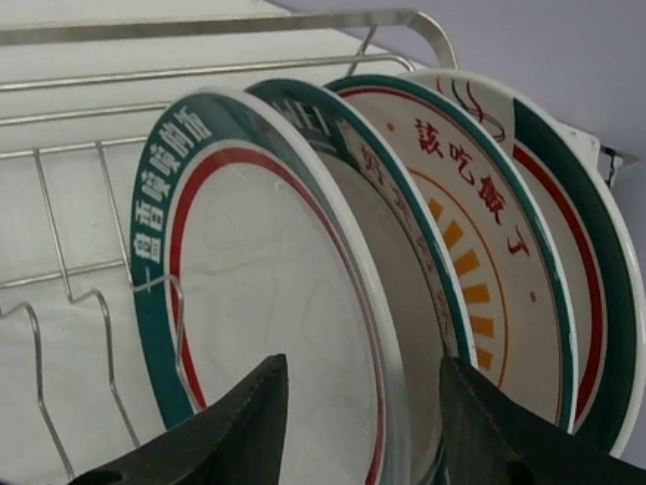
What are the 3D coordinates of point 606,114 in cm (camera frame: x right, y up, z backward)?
(20.1, 9.1, -39.9)

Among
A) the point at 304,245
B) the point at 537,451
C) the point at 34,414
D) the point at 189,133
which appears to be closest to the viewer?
the point at 537,451

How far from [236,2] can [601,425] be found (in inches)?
12.03

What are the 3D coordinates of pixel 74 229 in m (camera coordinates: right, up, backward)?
(-0.130, 0.006, -0.316)

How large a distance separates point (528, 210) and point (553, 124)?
0.125 feet

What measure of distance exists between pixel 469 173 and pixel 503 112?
0.029 metres

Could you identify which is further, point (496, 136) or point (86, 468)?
point (86, 468)

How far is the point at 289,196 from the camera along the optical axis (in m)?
0.201

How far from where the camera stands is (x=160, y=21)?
0.233 m

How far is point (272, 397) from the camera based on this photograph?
0.120 meters

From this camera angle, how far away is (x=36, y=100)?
1.051ft

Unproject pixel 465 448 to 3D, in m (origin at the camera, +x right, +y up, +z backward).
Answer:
(0.025, -0.037, -0.100)

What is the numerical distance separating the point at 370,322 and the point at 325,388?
5.9cm

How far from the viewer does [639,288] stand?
0.554 feet

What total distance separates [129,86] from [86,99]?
2.4 centimetres

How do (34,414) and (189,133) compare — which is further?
(34,414)

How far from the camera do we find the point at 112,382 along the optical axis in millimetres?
308

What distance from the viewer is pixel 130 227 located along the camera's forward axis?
0.970 feet

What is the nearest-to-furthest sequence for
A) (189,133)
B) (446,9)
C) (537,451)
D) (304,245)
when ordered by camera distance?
(537,451) < (304,245) < (189,133) < (446,9)

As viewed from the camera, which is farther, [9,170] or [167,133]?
[9,170]

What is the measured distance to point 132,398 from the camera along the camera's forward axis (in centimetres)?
31.2

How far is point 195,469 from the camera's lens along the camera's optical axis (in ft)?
0.251

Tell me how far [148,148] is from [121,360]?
12.2 centimetres
